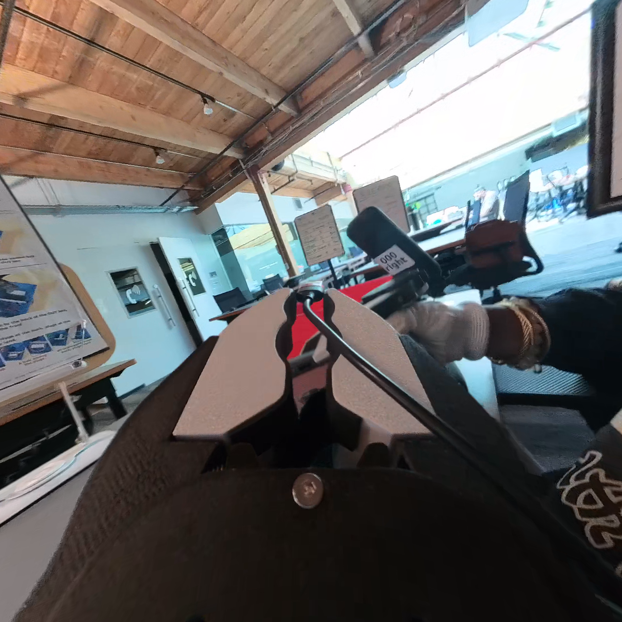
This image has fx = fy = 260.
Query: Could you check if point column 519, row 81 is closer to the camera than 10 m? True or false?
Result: True.
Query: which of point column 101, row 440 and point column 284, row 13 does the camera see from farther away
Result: Point column 284, row 13.
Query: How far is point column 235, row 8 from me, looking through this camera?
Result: About 2.52 m.
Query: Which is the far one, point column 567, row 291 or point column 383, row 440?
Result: Point column 567, row 291.
